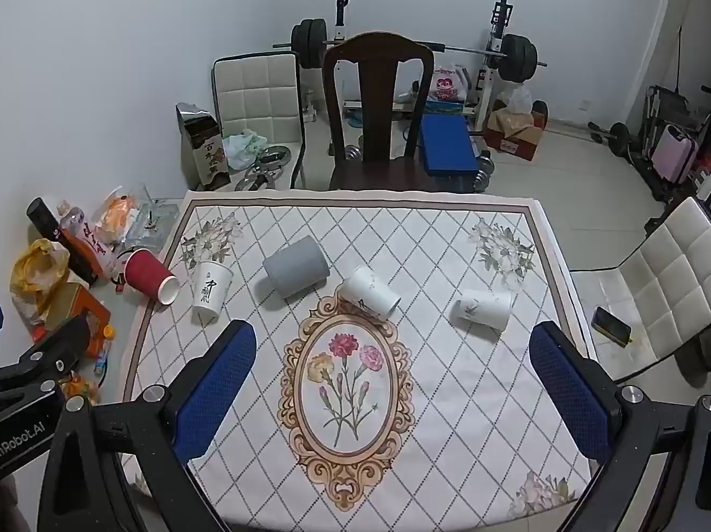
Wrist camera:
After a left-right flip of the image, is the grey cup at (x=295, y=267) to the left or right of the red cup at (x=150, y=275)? left
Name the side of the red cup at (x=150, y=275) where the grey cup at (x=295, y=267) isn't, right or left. left
